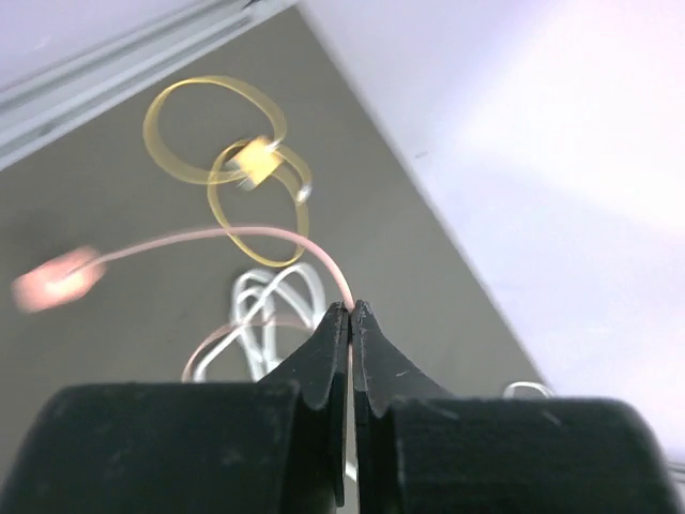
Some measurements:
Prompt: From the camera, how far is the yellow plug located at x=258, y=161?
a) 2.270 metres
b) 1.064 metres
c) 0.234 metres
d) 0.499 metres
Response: d) 0.499 metres

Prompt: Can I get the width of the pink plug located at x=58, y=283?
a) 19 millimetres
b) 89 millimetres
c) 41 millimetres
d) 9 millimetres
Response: c) 41 millimetres

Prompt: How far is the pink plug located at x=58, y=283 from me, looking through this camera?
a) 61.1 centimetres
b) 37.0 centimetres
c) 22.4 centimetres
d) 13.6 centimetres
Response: b) 37.0 centimetres

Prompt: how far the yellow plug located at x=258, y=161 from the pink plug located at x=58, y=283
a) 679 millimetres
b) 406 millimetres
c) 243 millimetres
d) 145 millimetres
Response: c) 243 millimetres

